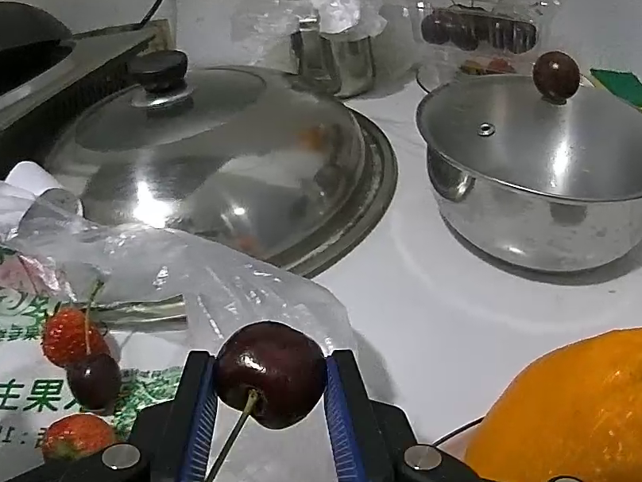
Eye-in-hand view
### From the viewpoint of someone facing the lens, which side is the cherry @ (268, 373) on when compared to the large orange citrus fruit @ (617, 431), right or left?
right

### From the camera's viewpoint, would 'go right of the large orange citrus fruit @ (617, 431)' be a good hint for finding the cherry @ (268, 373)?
no

